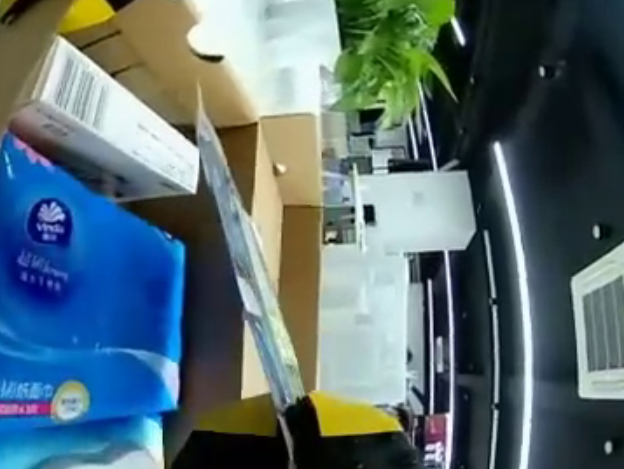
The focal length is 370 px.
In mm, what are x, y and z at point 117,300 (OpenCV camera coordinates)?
(-84, 29, 142)

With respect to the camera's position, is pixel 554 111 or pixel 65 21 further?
pixel 554 111

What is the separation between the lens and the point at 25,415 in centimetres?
8.4

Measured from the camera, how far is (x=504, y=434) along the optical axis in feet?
11.557

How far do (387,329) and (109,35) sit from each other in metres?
1.039

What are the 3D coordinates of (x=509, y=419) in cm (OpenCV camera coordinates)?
(238.3, 216.9, 351.3)

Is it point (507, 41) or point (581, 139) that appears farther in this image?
point (507, 41)

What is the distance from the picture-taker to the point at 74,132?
0.117 metres

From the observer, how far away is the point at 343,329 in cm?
103.9

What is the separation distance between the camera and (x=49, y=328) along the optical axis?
0.336ft

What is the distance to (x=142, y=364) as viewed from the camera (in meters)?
0.155

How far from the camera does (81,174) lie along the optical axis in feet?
0.490

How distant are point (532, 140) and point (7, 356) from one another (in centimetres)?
416.0

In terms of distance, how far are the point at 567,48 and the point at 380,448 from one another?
366.7cm

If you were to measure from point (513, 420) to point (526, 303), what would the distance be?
4.618 ft

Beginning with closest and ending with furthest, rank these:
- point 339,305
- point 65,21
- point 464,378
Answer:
point 65,21 < point 339,305 < point 464,378

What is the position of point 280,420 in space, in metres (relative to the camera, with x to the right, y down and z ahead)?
(-0.007, 0.049, 0.088)

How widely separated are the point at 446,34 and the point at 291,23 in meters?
5.363

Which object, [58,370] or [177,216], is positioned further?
[177,216]

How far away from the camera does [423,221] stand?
17.502 feet

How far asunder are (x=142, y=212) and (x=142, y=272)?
7.6 cm

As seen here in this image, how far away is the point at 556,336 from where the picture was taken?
111.12 inches

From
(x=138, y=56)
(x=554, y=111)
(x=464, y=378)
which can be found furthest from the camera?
(x=464, y=378)
